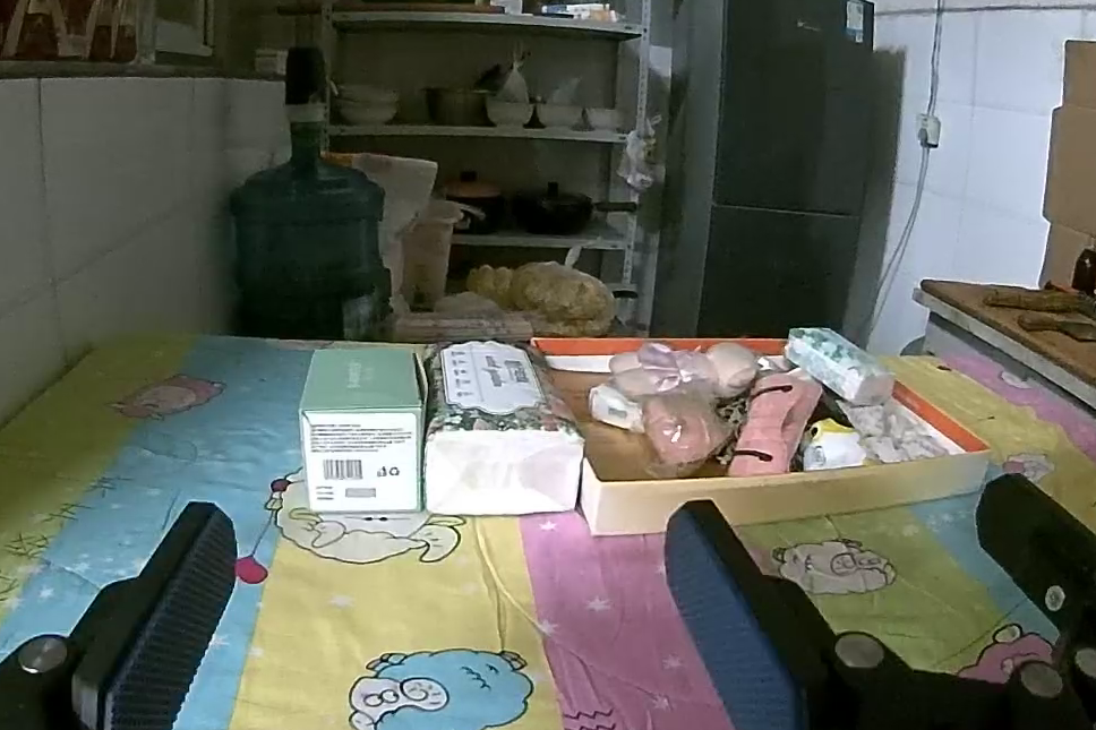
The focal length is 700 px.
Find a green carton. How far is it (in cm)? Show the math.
Pixel: (362, 435)
Opposite edges: (299, 426), (425, 430)
Size in pixels = √((425 - 299)² + (430 - 426)²) = 126 px
Real size ≈ 6.6 cm
Distance = focal length × real size / size in pixels = 700 × 6.6 / 126 = 36.7 cm
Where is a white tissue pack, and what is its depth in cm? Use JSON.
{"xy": [502, 440], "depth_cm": 36.1}
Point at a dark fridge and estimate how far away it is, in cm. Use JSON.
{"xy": [779, 157], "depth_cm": 196.0}
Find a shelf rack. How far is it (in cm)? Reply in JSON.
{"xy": [484, 132], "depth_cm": 208.9}
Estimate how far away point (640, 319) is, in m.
2.54
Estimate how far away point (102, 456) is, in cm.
41.6
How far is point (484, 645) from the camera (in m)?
0.28
